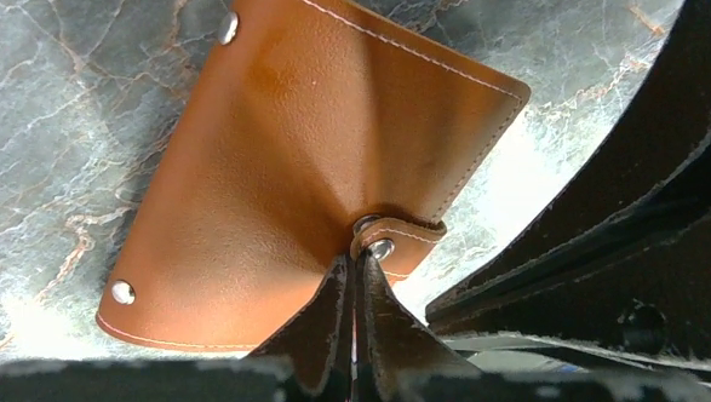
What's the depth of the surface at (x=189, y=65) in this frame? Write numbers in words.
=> Twelve centimetres
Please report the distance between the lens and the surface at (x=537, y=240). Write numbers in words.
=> Eleven centimetres
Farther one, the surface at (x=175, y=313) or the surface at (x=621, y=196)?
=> The surface at (x=175, y=313)
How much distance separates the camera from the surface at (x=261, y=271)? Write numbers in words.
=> Fourteen centimetres
